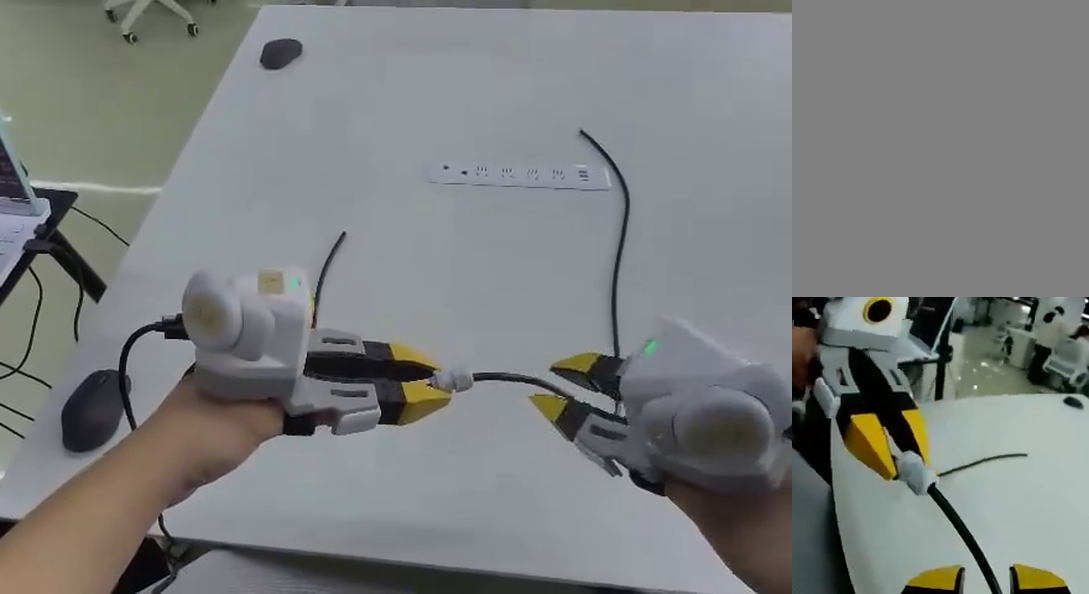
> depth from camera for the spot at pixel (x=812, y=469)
roughly 14.3in
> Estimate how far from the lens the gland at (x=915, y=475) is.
roughly 5.6in
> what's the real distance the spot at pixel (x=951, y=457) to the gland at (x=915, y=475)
roughly 13.5in
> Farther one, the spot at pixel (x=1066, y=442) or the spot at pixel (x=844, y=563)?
the spot at pixel (x=1066, y=442)
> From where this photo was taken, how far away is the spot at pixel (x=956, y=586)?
roughly 3.1in
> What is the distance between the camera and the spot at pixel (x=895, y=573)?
roughly 10.6in
